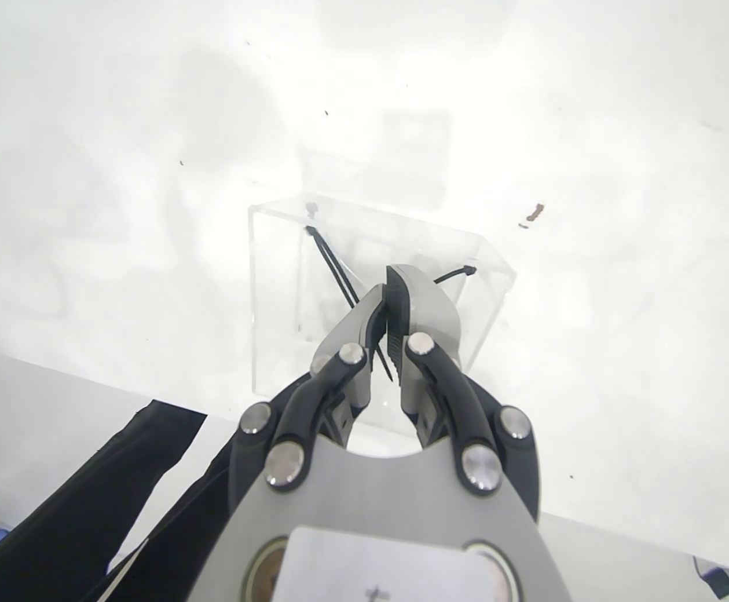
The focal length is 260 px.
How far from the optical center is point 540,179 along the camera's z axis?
97 mm

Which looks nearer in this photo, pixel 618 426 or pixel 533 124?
pixel 533 124

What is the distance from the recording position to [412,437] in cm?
19.3

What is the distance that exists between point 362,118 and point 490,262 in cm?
8.6

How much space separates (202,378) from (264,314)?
8.6cm

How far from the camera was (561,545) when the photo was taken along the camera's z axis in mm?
1276

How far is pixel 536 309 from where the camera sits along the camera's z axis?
4.91 inches

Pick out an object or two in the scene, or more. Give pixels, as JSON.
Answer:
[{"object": "small clear box", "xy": [281, 256]}, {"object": "zip tie", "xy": [333, 266]}]

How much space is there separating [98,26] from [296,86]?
88 millimetres

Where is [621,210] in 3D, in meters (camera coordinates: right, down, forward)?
(0.107, -0.038, 0.096)

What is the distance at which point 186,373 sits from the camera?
20.7cm

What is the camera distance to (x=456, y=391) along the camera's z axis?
0.074 m

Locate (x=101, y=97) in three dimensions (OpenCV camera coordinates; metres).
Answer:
(-0.121, -0.095, 0.121)

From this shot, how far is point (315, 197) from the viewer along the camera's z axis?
122mm

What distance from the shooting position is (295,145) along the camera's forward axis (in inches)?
4.43

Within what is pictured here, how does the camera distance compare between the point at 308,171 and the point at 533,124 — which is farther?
the point at 308,171

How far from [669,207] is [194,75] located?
0.204 meters

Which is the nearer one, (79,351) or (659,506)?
(659,506)
